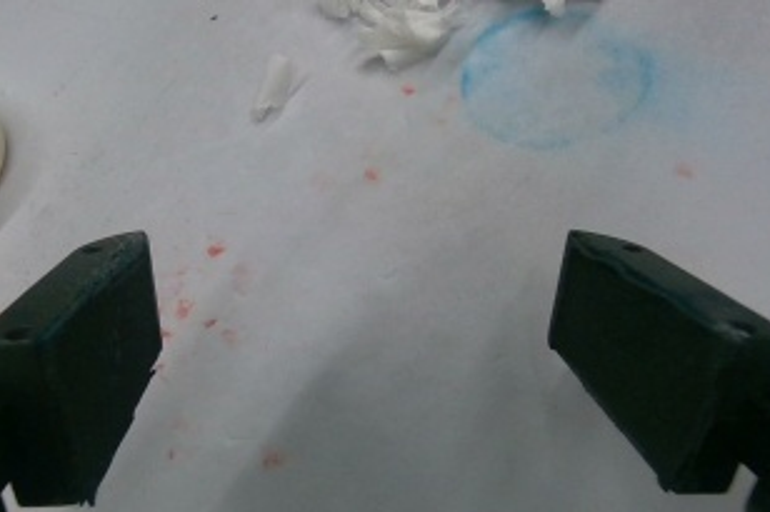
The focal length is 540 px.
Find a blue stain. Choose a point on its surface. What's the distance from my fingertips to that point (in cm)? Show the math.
Where the fingertips would meet: at (351, 276), depth ≈ 10.8 cm
Blue stain: at (558, 81), depth ≈ 13.7 cm
Forward = object depth - fingertip depth = 13.7 - 10.8 = 2.9 cm
Right of the fingertips ≈ 5.4 cm
Down from the fingertips ≈ -5.1 cm
Total distance = sqrt(forward^2 + right^2 + down^2) = sqrt(2.9^2 + 5.4^2 + (-5.1)^2) = 8.0 cm
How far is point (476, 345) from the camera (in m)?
0.115
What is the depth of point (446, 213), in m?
0.130
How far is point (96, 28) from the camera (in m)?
0.208
